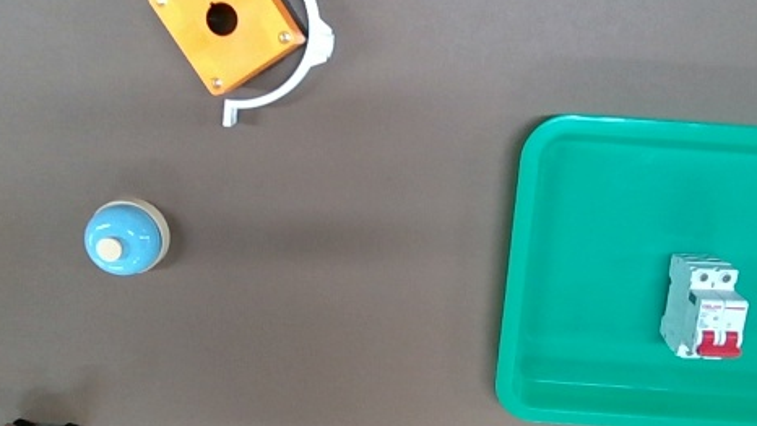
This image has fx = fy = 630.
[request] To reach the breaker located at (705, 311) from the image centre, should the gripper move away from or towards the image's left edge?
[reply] Away from
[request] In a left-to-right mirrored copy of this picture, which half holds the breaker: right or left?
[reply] Left
